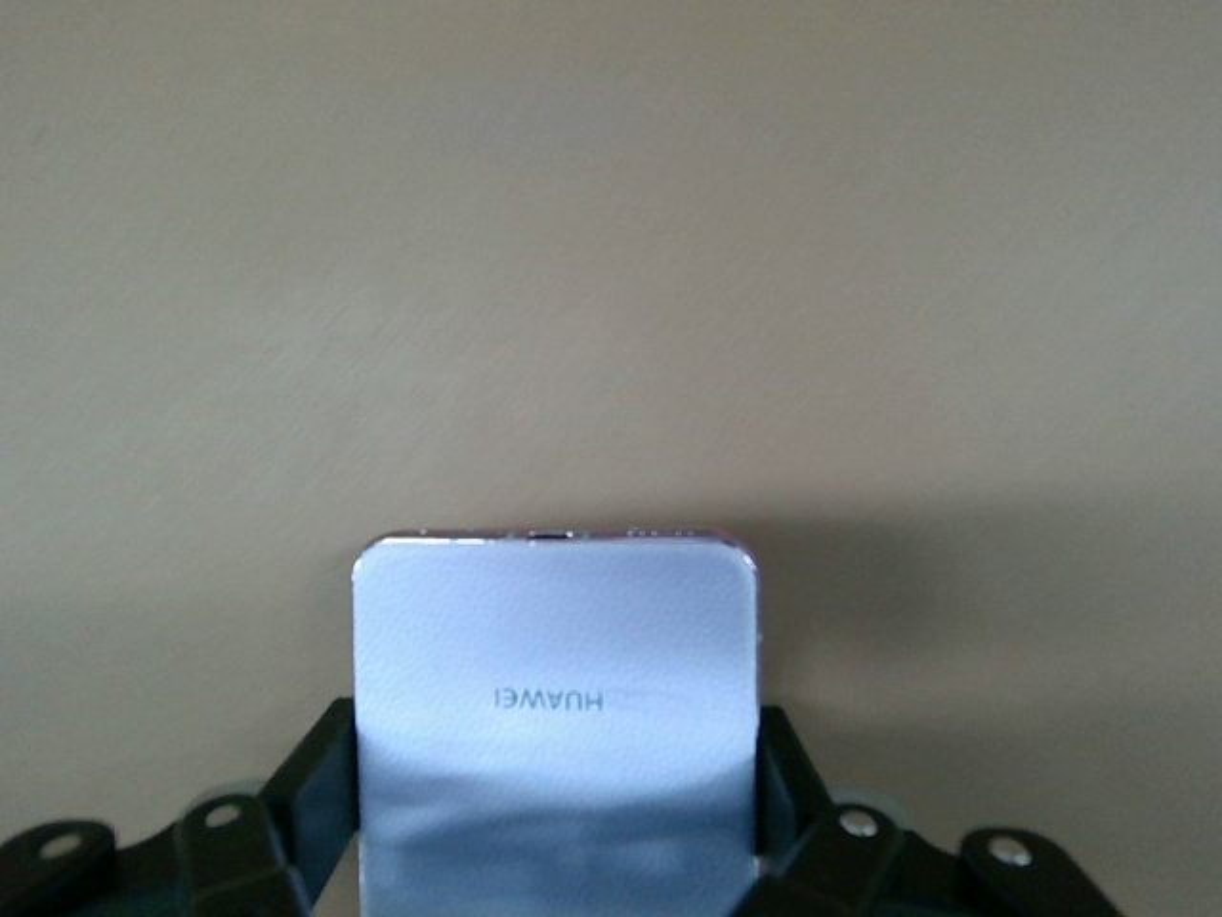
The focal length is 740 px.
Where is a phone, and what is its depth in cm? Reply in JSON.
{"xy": [558, 682], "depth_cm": 13.3}
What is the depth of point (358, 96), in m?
0.167
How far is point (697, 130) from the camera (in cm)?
16.5
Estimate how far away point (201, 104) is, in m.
0.168
